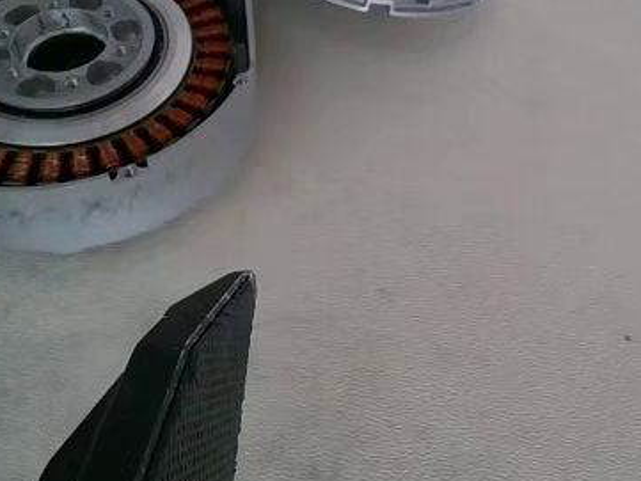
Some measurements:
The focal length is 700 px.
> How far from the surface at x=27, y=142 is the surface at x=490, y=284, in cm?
10.9 cm.
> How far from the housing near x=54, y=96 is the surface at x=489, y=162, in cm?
10.9 cm.
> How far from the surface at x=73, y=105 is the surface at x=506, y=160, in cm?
11.0 cm.
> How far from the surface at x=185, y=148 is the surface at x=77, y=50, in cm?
4.5 cm.
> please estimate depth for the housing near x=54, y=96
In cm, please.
15.9 cm.
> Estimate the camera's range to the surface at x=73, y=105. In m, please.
0.159 m.
